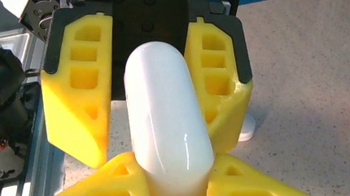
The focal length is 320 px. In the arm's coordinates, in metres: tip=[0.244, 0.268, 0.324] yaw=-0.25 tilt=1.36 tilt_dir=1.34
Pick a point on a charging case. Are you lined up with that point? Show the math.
Charging case: pixel (162, 102)
Where the gripper would land, going straight down: (179, 175)
Error right in the picture ≈ -0.004 m
Error up in the picture ≈ 0.011 m
Picture right, in the arm's axes = (cos(yaw), sin(yaw)) = (cos(-0.25), sin(-0.25)) = (0.969, -0.247)
Picture up, in the arm's axes = (-sin(yaw), cos(yaw)) = (0.247, 0.969)
Move = error right * picture right + error up * picture up = -0.004 * (0.969, -0.247) + 0.011 * (0.247, 0.969) = (-0.001, 0.012) m
Goal = tip + move = (0.244, 0.268) + (-0.001, 0.012) = (0.243, 0.280) m
Length of the move = sqrt((-0.001)^2 + 0.012^2) = 0.012 m
Lined up (within 0.02 m)? 0.012 < 0.02, so yes
